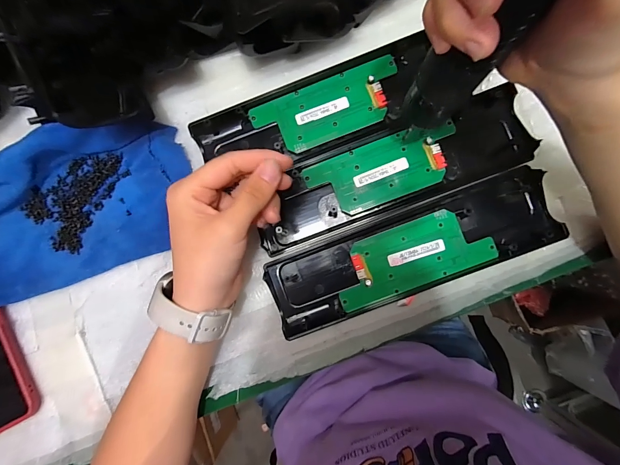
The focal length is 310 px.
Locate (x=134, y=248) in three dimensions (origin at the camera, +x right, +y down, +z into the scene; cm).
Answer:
(-16.5, 1.5, 29.7)

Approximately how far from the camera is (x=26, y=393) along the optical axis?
0.283 metres

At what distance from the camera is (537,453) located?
209 millimetres

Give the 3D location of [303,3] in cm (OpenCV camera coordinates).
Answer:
(-0.4, -18.3, 25.3)

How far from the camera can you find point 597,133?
0.539 ft

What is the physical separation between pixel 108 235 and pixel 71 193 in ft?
0.185

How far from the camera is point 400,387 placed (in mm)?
339

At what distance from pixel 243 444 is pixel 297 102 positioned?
1.101 m

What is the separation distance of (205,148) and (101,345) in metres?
0.211

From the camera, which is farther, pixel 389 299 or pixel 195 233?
pixel 389 299

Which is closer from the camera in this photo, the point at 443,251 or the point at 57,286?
the point at 443,251

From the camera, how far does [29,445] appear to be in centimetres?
29.3

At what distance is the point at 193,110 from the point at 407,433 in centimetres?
35.0

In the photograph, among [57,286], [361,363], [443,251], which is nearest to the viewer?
[443,251]

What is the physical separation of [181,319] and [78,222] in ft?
0.569

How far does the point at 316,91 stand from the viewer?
0.287 metres

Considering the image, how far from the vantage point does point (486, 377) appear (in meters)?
0.373

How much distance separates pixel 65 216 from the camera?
0.305 meters

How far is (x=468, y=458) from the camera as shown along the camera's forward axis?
0.213m

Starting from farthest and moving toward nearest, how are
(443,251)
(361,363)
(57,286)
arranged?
(361,363) → (57,286) → (443,251)

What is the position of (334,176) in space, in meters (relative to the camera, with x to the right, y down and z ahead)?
(0.022, -0.050, 0.279)

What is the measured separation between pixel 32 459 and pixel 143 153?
301mm

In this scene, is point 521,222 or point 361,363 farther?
point 361,363
